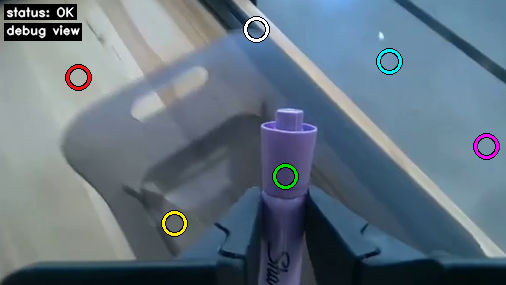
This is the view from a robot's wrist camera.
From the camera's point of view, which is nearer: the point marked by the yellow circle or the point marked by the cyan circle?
point marked by the yellow circle
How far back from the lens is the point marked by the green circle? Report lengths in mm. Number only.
89
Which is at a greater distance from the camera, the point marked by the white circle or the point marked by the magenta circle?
point marked by the magenta circle
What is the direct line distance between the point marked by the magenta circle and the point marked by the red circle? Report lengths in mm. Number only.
930
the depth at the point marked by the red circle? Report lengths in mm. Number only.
278
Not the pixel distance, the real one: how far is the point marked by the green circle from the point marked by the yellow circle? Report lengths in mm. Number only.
147
